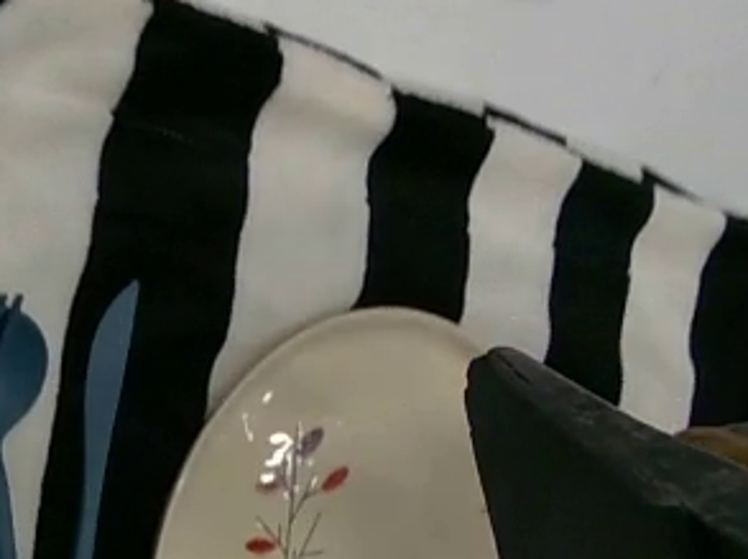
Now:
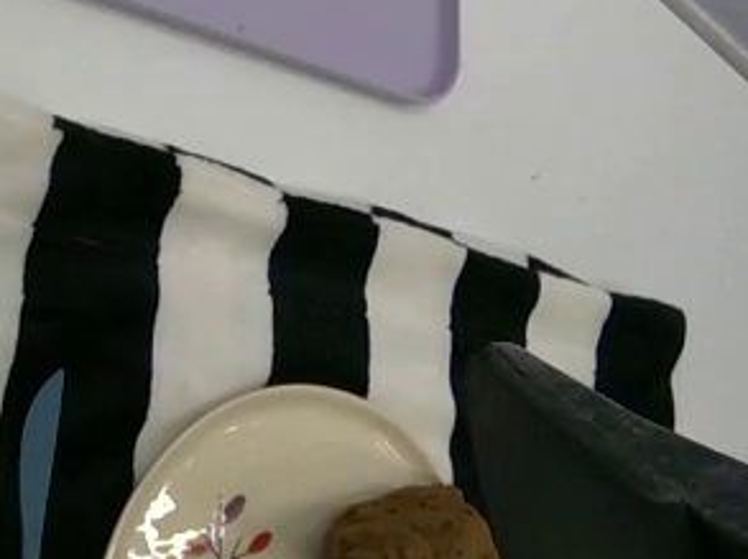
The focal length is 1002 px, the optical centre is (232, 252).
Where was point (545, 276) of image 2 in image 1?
[659, 192]
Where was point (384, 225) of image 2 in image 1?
[498, 130]
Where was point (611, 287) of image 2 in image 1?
[727, 206]
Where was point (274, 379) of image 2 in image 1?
[363, 300]
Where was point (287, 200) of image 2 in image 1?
[396, 97]
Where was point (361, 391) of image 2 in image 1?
[454, 316]
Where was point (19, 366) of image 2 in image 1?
[89, 276]
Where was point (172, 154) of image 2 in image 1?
[273, 37]
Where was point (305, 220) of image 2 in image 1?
[413, 121]
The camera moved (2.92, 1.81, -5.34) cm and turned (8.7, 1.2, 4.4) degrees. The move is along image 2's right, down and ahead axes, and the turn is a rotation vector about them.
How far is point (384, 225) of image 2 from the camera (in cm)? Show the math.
Same point in image 1: (498, 130)
Lens distortion: small
Without the rotation = (498, 130) rotated by (-8.7, -1.2, -4.4) degrees = (469, 264)
Shift in x = 469 - 384 = 85 px
Pixels from centre = 469 - 232 = 237 px
Depth = (focal length × move right - pixels from centre × move ahead) / shift = (1002 × 2.92 - 237 × (-5.34)) / 85 = (2925.84 - (-1265.58)) / 85 = 4191.42 / 85 = 49.3 cm
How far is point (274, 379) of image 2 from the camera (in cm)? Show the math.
Same point in image 1: (363, 300)
Lens distortion: small
Without the rotation = (363, 300) rotated by (-8.7, -1.2, -4.4) degrees = (353, 445)
Shift in x = 353 - 274 = 79 px
Pixels from centre = 353 - 232 = 121 px
Depth = (focal length × move right - pixels from centre × move ahead) / shift = (1002 × 2.92 - 121 × (-5.34)) / 79 = (2925.84 - (-646.14)) / 79 = 3571.98 / 79 = 45.2 cm
